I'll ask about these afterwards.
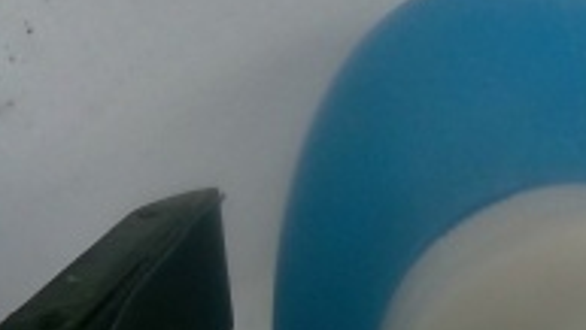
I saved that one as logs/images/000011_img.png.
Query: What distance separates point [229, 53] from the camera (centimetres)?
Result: Close to 22.6 cm.
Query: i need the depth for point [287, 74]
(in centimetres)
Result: About 22.5 cm.
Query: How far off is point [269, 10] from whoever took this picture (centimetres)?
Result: 22.2 cm, roughly.
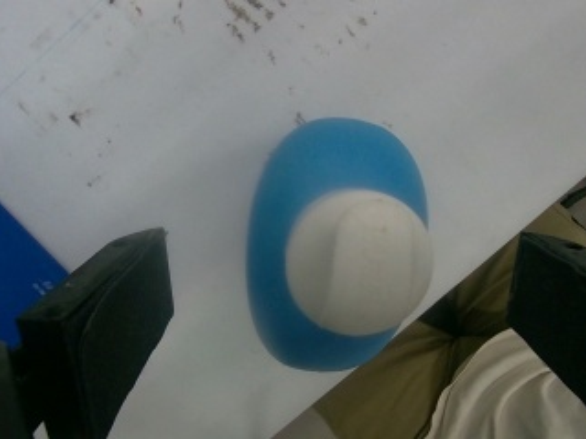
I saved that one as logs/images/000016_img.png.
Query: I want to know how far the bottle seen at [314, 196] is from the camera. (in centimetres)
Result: The depth is 9.2 cm.
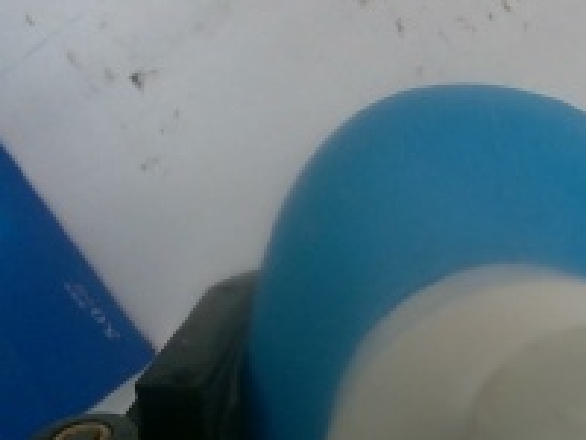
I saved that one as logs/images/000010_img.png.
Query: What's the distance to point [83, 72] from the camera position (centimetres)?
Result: Maybe 33.9 cm.
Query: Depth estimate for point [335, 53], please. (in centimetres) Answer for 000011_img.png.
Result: I'd say 22.2 cm.
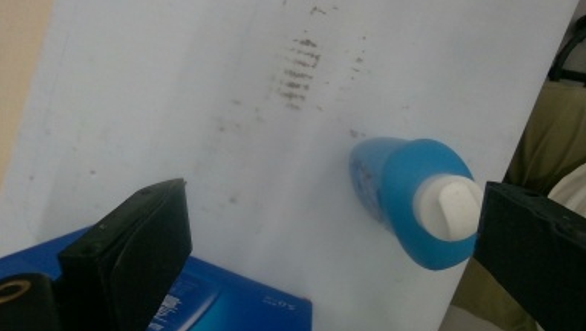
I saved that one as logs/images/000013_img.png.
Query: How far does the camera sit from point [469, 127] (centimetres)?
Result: The depth is 33.9 cm.
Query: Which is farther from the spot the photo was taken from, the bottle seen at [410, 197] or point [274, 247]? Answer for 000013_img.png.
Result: Point [274, 247], by depth.
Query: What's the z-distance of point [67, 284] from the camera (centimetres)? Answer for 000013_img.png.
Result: Depth: 6.0 cm.
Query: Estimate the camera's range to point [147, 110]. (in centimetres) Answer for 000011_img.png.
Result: Approximately 23.2 cm.
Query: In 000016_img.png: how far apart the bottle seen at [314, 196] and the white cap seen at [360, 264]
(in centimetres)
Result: It's about 2.2 cm.
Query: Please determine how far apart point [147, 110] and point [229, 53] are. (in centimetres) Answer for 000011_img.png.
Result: My estimate is 3.3 cm.
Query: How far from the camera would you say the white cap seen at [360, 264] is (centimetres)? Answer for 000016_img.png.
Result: Approximately 7.8 cm.
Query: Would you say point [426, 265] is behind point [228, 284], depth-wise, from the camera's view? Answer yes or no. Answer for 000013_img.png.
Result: no
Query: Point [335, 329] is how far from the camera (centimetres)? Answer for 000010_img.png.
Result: 7.8 cm or so.
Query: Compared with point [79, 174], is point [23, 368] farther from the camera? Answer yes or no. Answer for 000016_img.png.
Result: no
